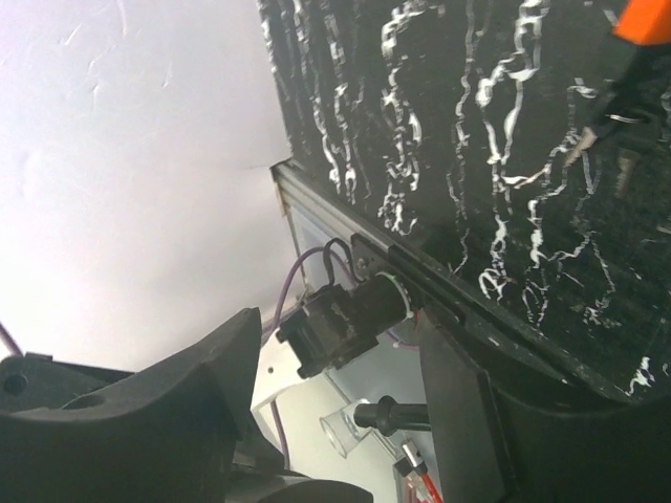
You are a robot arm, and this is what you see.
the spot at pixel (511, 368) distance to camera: 3.5 inches
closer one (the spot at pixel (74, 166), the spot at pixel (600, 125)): the spot at pixel (600, 125)
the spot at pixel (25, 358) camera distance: 7.3 inches
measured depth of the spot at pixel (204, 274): 30.3 inches
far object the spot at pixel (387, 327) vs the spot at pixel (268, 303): the spot at pixel (268, 303)
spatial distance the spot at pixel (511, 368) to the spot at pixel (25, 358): 7.4 inches
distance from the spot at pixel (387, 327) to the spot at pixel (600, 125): 13.2 inches
